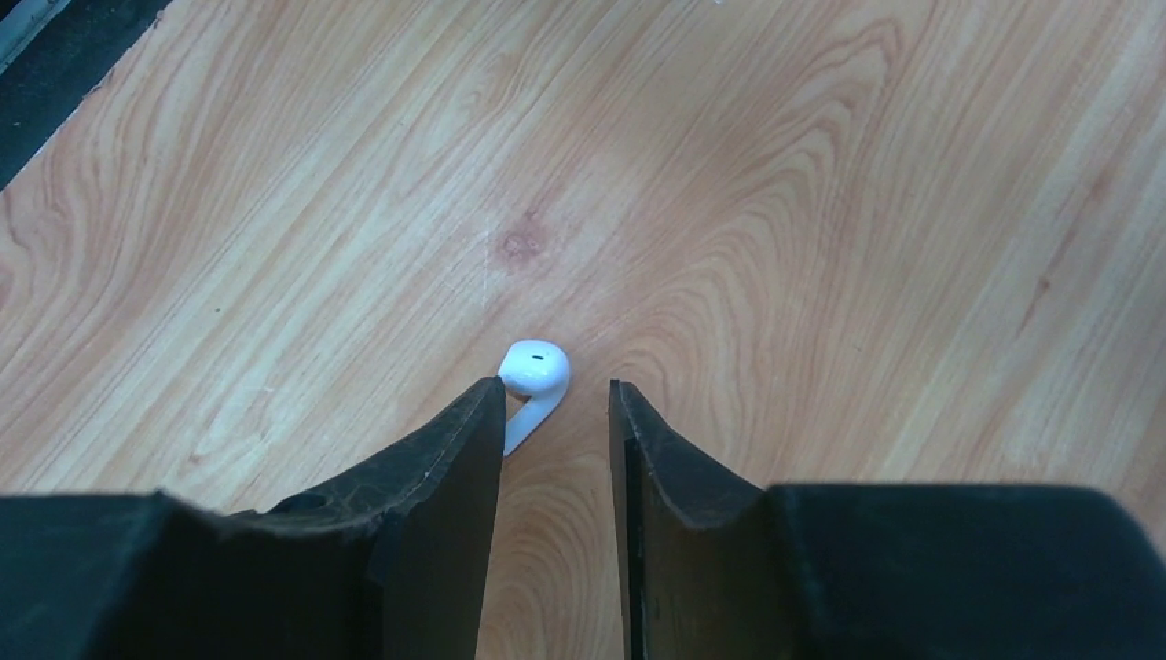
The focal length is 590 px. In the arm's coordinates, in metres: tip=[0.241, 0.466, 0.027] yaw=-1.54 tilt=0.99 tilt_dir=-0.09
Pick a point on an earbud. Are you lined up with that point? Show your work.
Earbud: at (536, 365)
Going straight down, the gripper lands at: (552, 397)
Gap right in the picture: about -0.005 m
Gap up in the picture: about 0.008 m
Picture right, in the arm's axes = (cos(yaw), sin(yaw)) = (cos(-1.54), sin(-1.54)) = (0.031, -1.000)
Picture up, in the arm's axes = (-sin(yaw), cos(yaw)) = (1.000, 0.031)
Move = gap right * picture right + gap up * picture up = -0.005 * (0.031, -1.000) + 0.008 * (1.000, 0.031) = (0.008, 0.005) m
New position = tip + move = (0.241, 0.466) + (0.008, 0.005) = (0.249, 0.471) m
Length of the move = sqrt(0.008^2 + 0.005^2) = 0.009 m
Lined up (within 0.02 m)? 0.009 < 0.02, so yes
